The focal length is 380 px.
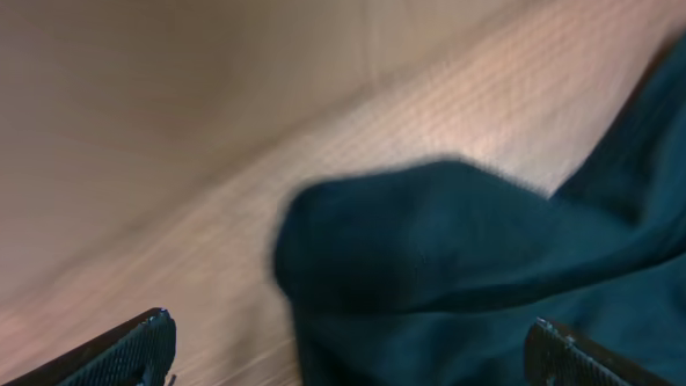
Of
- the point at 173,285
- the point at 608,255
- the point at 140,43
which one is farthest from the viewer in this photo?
the point at 140,43

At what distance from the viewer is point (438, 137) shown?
0.23 metres

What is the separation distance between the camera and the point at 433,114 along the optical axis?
0.23 metres

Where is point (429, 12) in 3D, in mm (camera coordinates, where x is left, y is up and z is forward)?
(-57, 120, 249)

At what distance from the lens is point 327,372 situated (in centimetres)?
20.5

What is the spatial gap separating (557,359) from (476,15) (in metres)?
0.23

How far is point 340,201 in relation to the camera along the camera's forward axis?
0.23 meters

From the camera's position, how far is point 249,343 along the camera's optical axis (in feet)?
0.71

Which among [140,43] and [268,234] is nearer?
[268,234]

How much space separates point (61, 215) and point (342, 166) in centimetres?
18.7

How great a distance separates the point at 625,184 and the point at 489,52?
0.11m

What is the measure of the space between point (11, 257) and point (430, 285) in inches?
10.55

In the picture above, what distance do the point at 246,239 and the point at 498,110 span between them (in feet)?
0.57

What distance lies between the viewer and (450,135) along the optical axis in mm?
229

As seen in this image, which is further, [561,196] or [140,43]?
[140,43]

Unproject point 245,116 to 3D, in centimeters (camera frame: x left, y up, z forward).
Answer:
(6.4, 5.0, 24.8)

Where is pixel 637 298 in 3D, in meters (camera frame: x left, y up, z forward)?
(-0.157, -0.056, 0.193)

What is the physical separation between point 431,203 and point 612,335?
0.381 ft

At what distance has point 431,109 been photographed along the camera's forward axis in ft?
0.77

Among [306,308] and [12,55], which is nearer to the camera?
[306,308]

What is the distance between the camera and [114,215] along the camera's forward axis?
243 mm

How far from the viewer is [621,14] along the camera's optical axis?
0.765 ft

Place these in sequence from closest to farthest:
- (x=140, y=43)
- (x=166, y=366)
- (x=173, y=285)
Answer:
(x=166, y=366), (x=173, y=285), (x=140, y=43)
